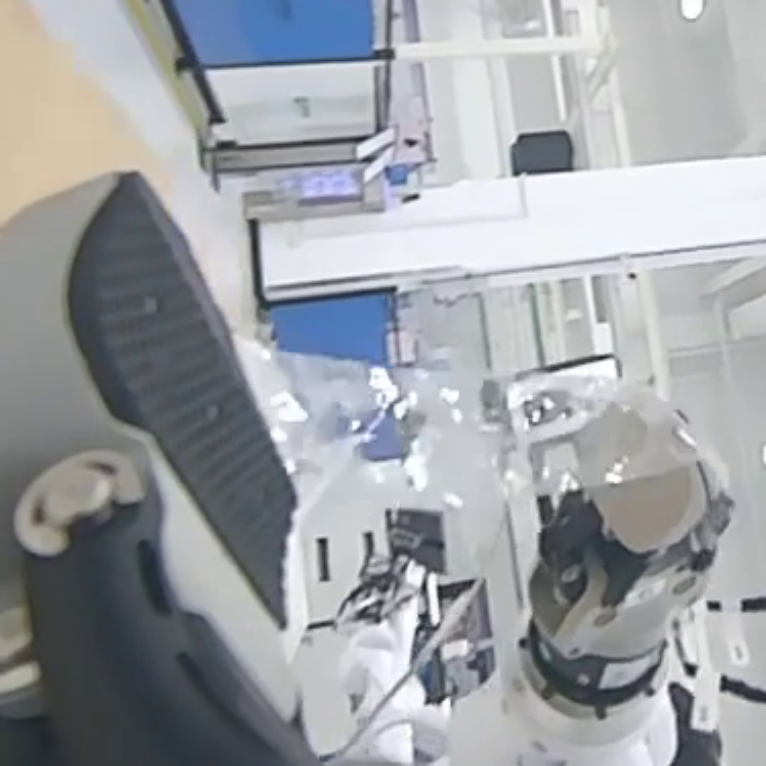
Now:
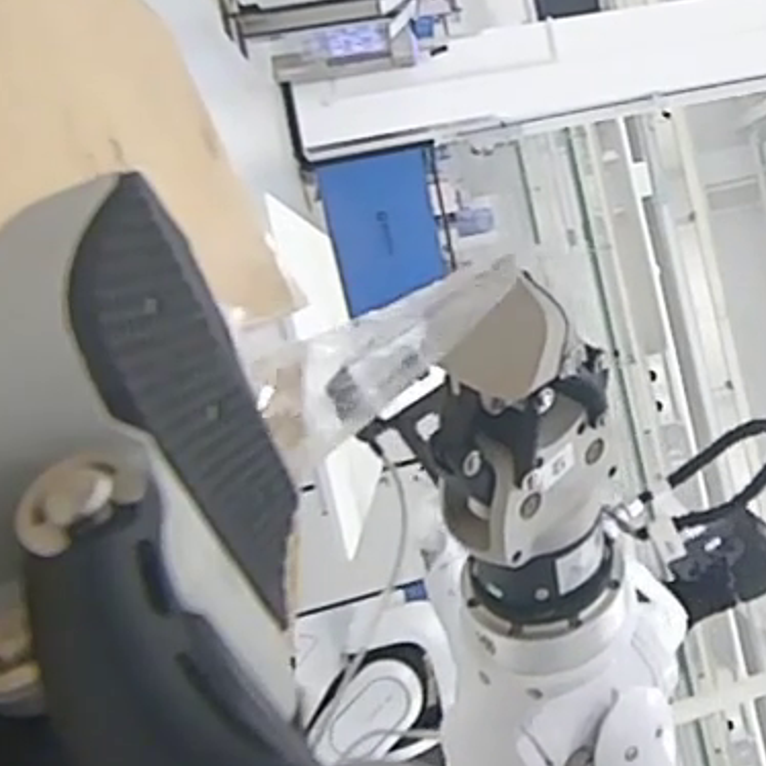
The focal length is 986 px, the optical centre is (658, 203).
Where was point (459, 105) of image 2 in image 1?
[427, 253]
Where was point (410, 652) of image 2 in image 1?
out of view
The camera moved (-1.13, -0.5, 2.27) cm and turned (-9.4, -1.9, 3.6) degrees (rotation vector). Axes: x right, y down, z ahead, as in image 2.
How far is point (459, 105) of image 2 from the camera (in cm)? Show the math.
Match in image 1: (427, 253)
Lens distortion: small
Without the rotation = (427, 253) rotated by (9.4, 1.9, -3.6) degrees = (459, 104)
Shift in y = 104 - 105 = -1 px, too small to triangulate
Depth ~ 712.9 cm
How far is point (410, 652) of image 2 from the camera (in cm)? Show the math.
Match in image 1: out of view, so can't triangulate
Depth ~ 179.6 cm
